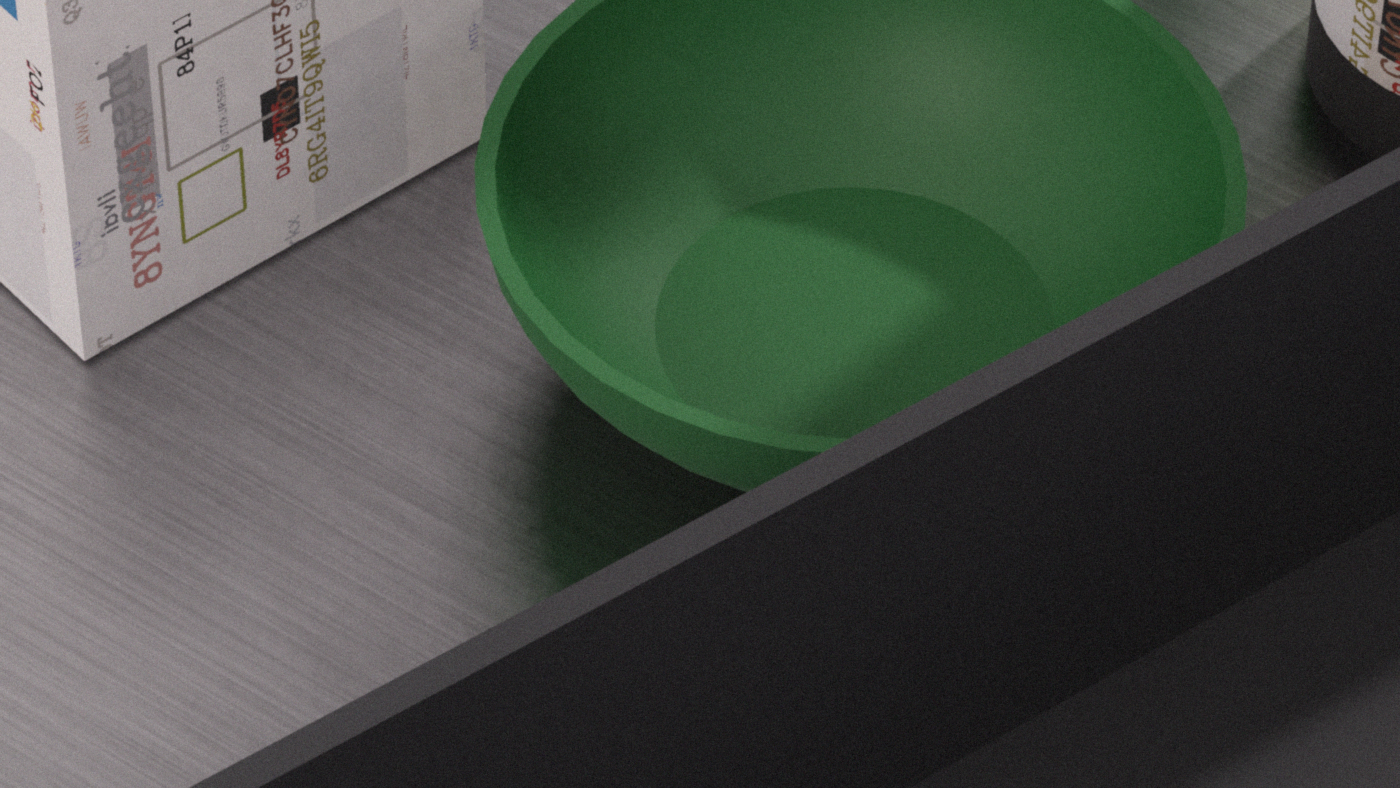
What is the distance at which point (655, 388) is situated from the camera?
2.626 feet

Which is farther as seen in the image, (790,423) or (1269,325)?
(790,423)

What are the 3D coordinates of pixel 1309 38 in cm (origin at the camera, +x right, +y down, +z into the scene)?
(9.6, -5.6, 85.5)

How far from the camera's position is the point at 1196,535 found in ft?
2.48

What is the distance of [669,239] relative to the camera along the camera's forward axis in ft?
2.70

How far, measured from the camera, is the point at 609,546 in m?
0.79

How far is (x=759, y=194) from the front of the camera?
32.72 inches

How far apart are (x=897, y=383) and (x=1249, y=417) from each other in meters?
0.07

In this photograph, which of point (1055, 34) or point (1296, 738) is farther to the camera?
point (1055, 34)

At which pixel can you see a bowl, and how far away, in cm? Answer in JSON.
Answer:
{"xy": [834, 202], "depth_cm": 83.1}

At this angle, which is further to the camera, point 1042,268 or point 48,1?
point 1042,268

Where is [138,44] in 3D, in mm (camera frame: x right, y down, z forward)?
(-80, -50, 778)

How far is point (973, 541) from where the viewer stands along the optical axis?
2.372 feet

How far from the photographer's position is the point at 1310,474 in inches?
30.17

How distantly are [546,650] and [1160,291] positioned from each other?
0.10 m

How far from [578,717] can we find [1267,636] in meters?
0.13

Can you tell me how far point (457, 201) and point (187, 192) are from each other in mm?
50

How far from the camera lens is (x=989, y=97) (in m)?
0.83
